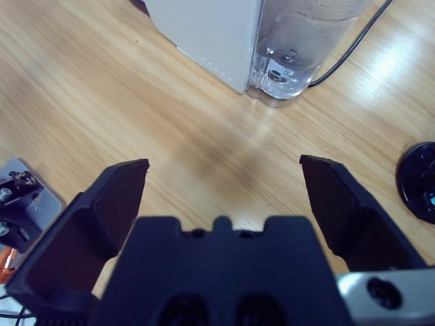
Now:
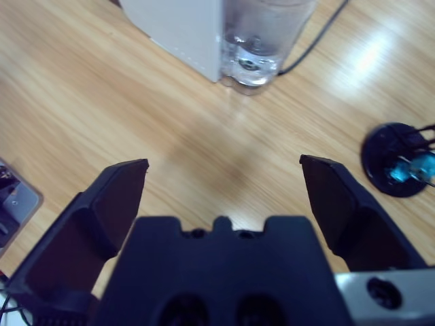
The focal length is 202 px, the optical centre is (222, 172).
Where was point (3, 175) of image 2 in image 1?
[28, 181]
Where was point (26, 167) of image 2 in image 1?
[50, 173]
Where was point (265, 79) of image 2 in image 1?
[295, 91]
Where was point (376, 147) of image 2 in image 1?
[413, 168]
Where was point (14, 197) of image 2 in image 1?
[37, 204]
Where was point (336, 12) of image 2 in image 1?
[371, 21]
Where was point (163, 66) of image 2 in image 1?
[188, 75]
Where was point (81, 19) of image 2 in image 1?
[108, 26]
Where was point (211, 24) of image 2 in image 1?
[244, 36]
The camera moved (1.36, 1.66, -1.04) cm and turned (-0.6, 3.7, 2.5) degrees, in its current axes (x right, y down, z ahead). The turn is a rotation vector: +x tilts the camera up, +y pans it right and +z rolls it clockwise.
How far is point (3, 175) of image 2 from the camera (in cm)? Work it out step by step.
In image 1: (28, 181)
Lens distortion: too large to triangulate
Estimated depth ~ 24.5 cm
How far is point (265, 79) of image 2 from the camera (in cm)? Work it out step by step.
In image 1: (295, 91)
Lens distortion: small
With the camera's turn undone = (295, 91) rotated by (0.6, -3.7, -2.5) degrees = (277, 87)
Disparity in x = 277 - 265 = 12 px
Pixels from centre = 277 - 222 = 55 px
Depth = (focal length * move right - pixels from centre * move ahead) / disparity = (202 * 1.36 - 55 * (-1.04)) / 12 = (274.72 - (-57.2)) / 12 = 331.92 / 12 = 27.7 cm
